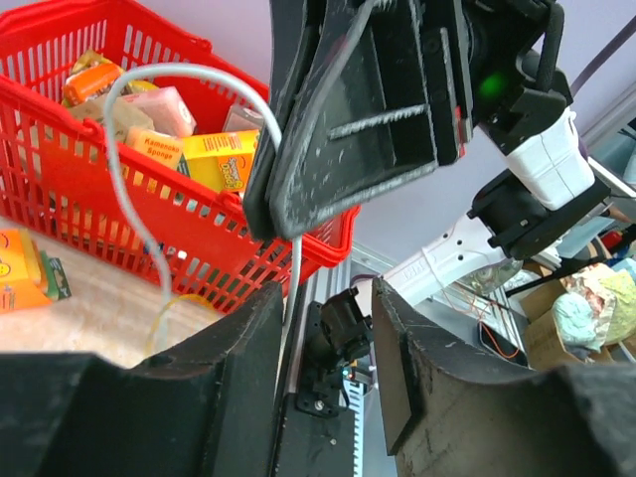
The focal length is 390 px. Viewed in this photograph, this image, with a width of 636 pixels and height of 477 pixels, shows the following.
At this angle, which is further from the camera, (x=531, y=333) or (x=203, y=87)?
(x=531, y=333)

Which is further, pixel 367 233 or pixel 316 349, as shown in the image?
pixel 367 233

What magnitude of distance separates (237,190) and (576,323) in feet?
7.803

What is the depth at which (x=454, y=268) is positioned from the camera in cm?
49.0

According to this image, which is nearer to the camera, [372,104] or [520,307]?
[372,104]

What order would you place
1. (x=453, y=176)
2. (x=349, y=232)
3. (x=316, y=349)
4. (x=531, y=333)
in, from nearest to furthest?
(x=349, y=232), (x=316, y=349), (x=453, y=176), (x=531, y=333)

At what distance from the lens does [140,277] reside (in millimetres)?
567

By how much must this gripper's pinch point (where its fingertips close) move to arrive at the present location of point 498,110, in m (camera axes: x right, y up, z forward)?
(0.107, 0.099, 0.089)

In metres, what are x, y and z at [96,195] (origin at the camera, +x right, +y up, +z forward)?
(-0.266, 0.052, 0.453)

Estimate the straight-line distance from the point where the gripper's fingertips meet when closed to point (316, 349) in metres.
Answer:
0.470

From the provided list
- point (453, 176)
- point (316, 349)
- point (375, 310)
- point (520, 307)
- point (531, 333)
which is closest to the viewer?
point (375, 310)

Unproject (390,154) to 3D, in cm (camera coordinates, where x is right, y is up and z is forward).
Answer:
(2.6, 3.3, 15.0)

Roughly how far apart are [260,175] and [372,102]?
0.057 meters

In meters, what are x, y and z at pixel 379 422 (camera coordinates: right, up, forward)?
(0.089, -0.291, 0.613)

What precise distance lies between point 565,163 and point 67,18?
602 mm

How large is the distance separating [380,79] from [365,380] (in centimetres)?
59.2

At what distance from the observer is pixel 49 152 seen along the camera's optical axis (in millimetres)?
415

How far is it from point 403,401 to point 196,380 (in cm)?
4.8

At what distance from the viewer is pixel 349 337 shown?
0.522 m

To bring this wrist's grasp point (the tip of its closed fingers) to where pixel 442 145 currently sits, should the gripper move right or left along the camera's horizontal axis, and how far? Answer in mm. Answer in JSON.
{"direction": "right", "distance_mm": 45}

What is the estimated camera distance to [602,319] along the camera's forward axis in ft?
7.209

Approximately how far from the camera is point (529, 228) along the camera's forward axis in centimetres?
43.8

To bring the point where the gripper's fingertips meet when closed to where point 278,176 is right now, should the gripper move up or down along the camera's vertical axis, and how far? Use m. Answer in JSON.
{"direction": "up", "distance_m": 0.036}

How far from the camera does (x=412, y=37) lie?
0.134 metres

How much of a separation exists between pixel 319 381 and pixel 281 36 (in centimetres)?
54.0

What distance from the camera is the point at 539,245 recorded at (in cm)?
44.5

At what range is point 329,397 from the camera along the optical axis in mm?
584
